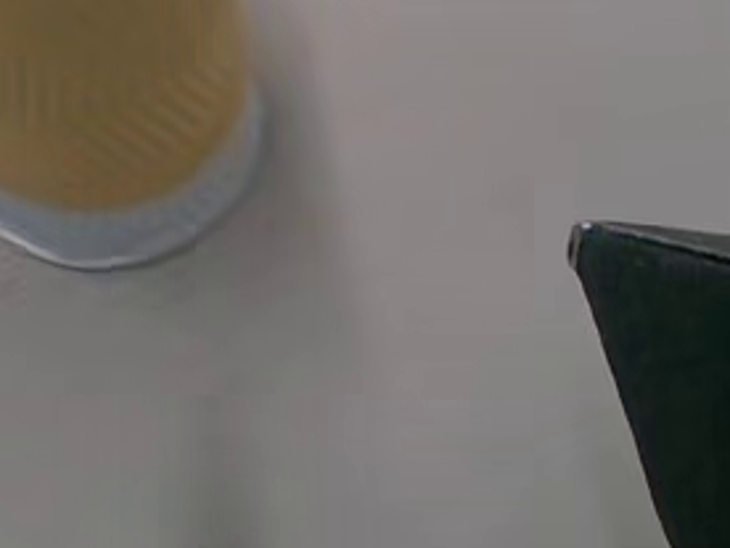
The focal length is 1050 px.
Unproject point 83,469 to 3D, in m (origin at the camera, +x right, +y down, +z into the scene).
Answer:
(-0.054, 0.038, 0.200)

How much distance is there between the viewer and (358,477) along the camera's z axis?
20.5 centimetres

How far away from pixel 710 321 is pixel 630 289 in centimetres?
1.3

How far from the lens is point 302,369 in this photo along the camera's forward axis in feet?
0.704

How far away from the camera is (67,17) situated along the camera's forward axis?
0.166 meters

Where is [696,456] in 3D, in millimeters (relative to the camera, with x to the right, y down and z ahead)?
(26, 14, 91)

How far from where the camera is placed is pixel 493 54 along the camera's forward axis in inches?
10.11

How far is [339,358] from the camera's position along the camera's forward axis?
21.6 centimetres

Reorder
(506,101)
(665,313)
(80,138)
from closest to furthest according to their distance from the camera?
(665,313)
(80,138)
(506,101)

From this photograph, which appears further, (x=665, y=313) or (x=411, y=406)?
(x=411, y=406)

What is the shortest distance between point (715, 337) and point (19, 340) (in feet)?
0.520

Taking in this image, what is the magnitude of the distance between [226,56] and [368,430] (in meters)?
0.078

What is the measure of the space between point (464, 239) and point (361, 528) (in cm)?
6.7

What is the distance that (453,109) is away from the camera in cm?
24.8

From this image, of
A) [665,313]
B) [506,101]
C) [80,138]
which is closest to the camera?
[665,313]

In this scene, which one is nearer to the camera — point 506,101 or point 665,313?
point 665,313

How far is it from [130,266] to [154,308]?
11 millimetres

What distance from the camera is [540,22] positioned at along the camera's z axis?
0.263 meters

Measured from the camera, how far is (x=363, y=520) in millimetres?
201

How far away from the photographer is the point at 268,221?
9.07 inches

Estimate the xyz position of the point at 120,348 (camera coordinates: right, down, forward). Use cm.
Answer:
(-5.0, 1.5, 21.3)
